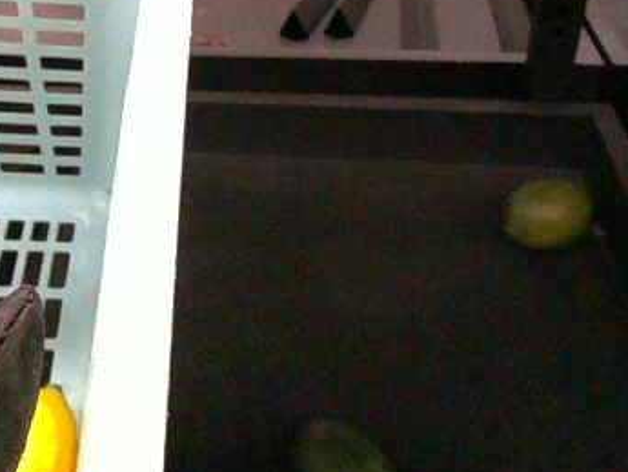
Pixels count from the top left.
Give me the range from the camera to the yellow-green fruit. I need it in inches. Round it. Answer: Approx. 27 in.
Quick check: width of the yellow-green fruit (inches)? Round it. Answer: Approx. 3 in.
